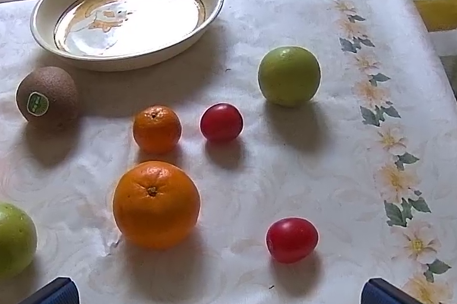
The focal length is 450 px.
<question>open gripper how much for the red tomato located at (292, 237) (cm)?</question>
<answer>3.3 cm wide.</answer>
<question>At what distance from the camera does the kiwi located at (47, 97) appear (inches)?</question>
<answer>Somewhere near 13.1 in.</answer>
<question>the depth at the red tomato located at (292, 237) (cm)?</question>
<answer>Approximately 27.8 cm.</answer>
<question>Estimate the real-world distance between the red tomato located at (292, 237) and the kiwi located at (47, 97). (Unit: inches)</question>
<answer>Roughly 8.5 in.</answer>
